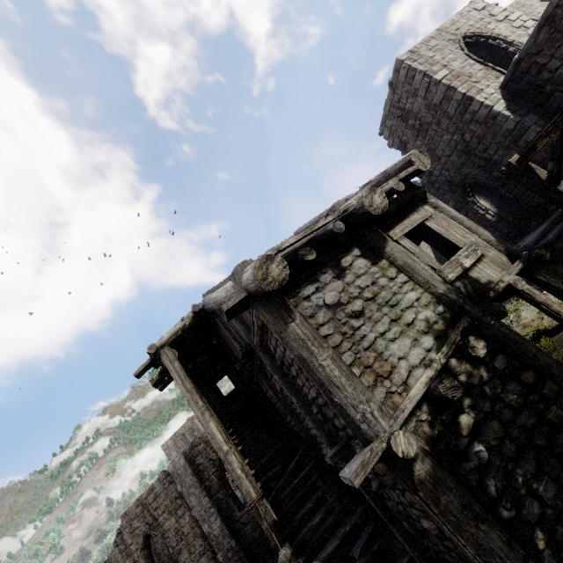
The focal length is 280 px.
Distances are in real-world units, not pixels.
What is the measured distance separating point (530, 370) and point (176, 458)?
20002 millimetres

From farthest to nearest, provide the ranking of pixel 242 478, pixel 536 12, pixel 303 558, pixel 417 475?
pixel 536 12
pixel 242 478
pixel 303 558
pixel 417 475

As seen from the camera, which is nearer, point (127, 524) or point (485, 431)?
point (485, 431)

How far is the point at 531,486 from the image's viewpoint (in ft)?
11.5

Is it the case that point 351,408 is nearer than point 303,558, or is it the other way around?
point 351,408

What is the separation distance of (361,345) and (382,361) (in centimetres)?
37

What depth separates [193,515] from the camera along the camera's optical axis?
669 inches

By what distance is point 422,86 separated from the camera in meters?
13.2

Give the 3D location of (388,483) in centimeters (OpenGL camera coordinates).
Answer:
(169, -319, -445)

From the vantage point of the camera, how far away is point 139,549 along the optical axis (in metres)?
17.6

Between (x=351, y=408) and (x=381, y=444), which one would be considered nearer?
(x=381, y=444)

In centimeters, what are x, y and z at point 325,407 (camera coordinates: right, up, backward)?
(80, -231, -516)

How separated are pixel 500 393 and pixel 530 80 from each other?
44.3 feet

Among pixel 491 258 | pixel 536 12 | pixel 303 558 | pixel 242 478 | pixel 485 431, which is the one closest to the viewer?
pixel 485 431

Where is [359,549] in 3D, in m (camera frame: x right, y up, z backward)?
(1.66, -5.73, -6.02)

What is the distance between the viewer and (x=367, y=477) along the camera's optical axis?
17.3 ft

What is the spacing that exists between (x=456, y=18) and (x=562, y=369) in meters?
17.9

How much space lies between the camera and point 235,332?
28.7 feet

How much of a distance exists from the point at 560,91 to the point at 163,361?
17.4 m

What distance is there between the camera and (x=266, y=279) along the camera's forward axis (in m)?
4.14

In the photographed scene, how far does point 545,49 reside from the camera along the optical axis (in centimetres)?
1018

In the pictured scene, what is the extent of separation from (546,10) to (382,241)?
38.2ft

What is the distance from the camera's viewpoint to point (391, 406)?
12.8 feet
